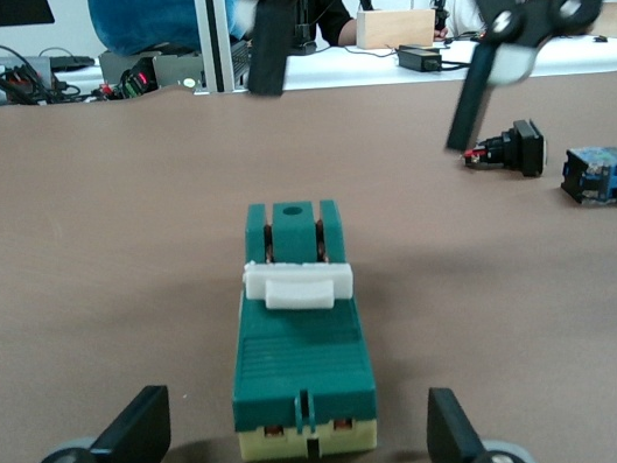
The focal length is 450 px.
In this image, which is closer: pixel [162, 77] or pixel [611, 337]?
(A) pixel [162, 77]
(B) pixel [611, 337]
B
which one is more distant pixel [562, 116] or pixel [604, 348]
(A) pixel [562, 116]
(B) pixel [604, 348]
A
Let me know the depth of pixel [373, 268].
(A) 6 centimetres
(B) 24 centimetres
(C) 47 centimetres
(D) 13 centimetres
B
How far away from the viewer does pixel [284, 126] sit?
(A) 51 centimetres
(B) 29 centimetres
(C) 155 centimetres
(D) 89 centimetres
A
Pixel [562, 116] and pixel [284, 126]: distance?
(A) 16 centimetres
(B) 63 centimetres
(C) 32 centimetres
(D) 124 centimetres
C
i need the depth for pixel [490, 342]
(A) 19 centimetres
(B) 10 centimetres
(C) 5 centimetres
(D) 3 centimetres
A
Could you tell me how far apart pixel [490, 342] and pixel [611, 337] really are?
(A) 1 centimetre
(B) 3 centimetres
(C) 5 centimetres
(D) 2 centimetres
C
